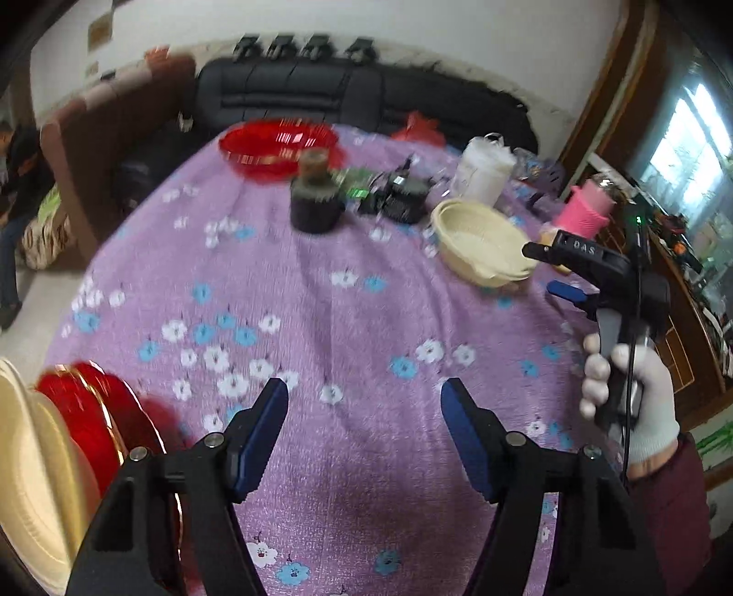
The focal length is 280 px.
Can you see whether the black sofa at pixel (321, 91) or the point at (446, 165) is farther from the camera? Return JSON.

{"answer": "black sofa at pixel (321, 91)"}

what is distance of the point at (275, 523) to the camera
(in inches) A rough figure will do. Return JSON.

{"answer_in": 6}

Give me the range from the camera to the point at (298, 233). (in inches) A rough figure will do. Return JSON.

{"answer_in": 13}

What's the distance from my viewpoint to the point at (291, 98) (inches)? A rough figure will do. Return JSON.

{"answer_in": 40}

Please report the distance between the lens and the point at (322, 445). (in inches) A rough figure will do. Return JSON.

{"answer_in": 8}

